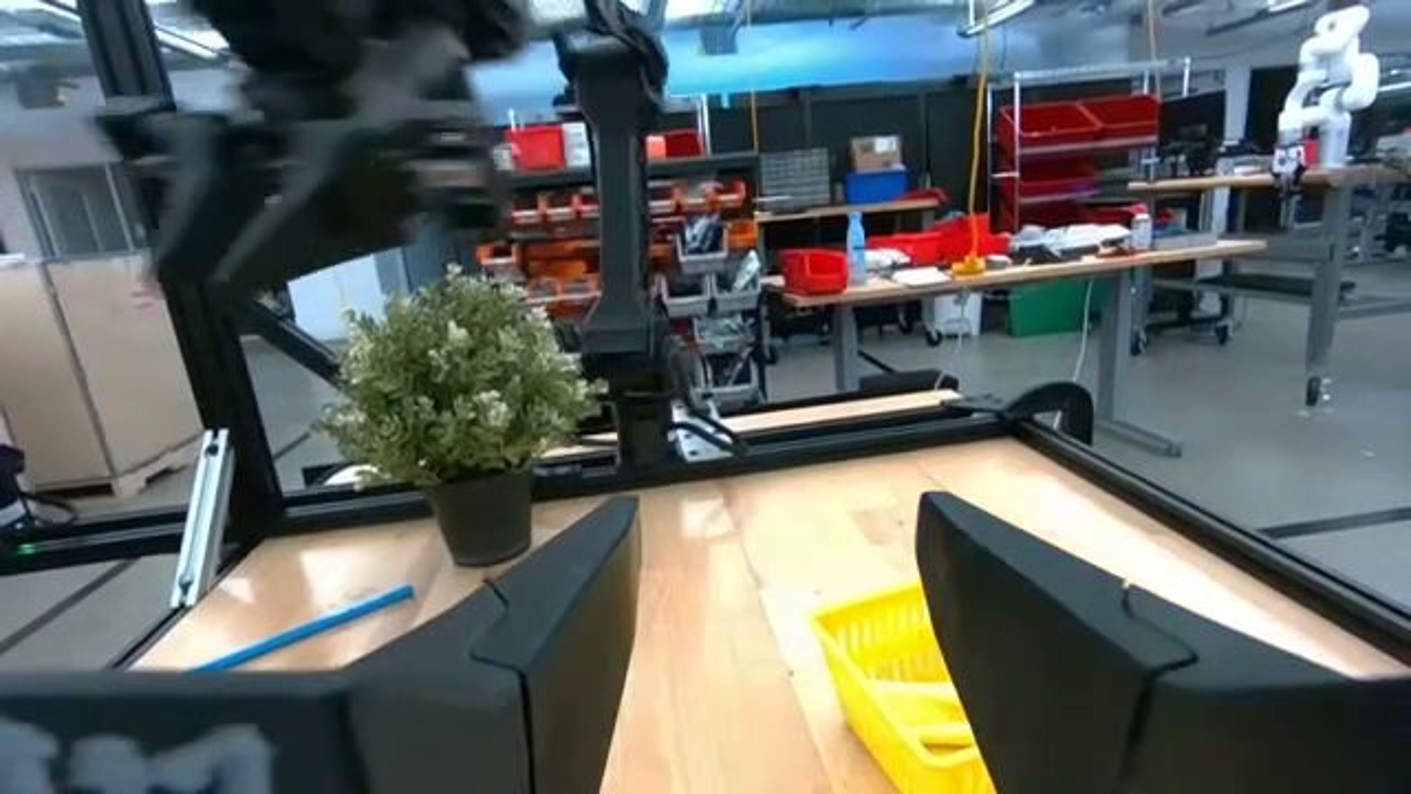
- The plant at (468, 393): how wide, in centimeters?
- Approximately 17.1 centimeters.
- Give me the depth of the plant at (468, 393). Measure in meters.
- Approximately 0.491 meters.
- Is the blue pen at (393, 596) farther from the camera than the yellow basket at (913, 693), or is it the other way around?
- The blue pen.
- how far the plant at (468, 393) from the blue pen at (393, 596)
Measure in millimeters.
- Approximately 163 millimeters.
